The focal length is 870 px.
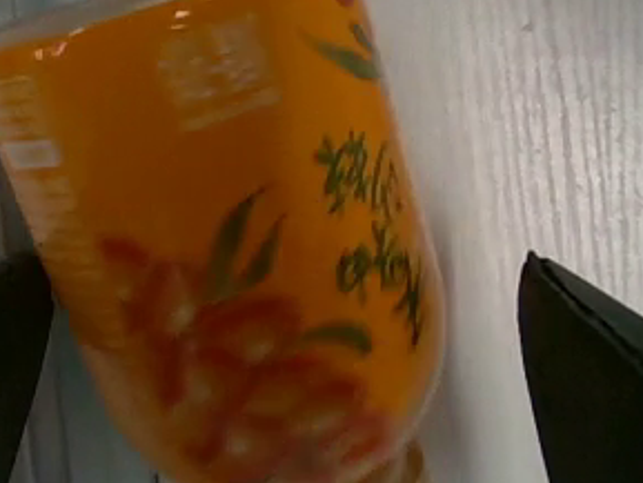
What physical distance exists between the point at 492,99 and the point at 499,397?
64 mm

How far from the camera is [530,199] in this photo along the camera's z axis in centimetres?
18.4

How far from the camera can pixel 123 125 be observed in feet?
0.368

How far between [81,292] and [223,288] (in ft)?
0.070

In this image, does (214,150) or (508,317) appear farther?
(508,317)

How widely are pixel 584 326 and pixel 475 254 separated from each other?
73 mm

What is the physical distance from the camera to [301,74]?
11.6 centimetres

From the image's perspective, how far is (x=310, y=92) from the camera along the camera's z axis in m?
0.117

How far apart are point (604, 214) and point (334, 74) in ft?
0.291

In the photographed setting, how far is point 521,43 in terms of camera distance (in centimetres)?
17.9

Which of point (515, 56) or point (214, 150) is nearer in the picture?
point (214, 150)

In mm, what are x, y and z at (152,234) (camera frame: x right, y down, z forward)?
(-23, -1, 117)

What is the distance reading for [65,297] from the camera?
129 mm

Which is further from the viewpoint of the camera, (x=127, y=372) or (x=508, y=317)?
(x=508, y=317)

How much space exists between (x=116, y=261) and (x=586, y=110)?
0.353 feet

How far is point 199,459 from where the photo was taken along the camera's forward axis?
0.129 m

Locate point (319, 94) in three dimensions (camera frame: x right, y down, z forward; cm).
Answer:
(0.0, -2.0, 11.8)

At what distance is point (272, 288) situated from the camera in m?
0.122

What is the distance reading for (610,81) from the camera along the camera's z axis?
0.589 ft

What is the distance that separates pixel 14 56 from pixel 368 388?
0.223 ft

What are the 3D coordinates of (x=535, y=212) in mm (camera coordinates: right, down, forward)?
(45, -6, 185)
